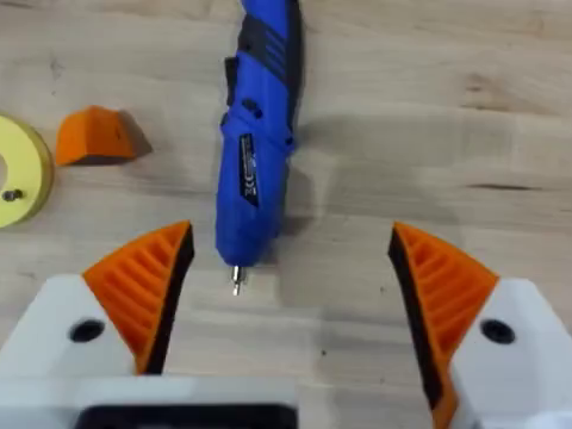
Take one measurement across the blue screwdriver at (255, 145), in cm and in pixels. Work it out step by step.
True size ≈ 5.2 cm
Edges: (222, 143), (293, 149)
Size in the image = sqrt((293 - 222)^2 + (149 - 143)^2) = 71 px
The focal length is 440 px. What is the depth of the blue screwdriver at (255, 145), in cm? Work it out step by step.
Depth = focal length * true size / size in the image = 440 * 5.2 / 71 = 32.2 cm
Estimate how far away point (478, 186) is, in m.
0.35
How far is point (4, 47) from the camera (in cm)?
34.2
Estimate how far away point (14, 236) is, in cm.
35.9
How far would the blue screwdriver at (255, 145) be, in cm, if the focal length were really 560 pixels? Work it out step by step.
Depth = focal length * true size / size in the image = 560 * 5.2 / 71 = 41.0 cm
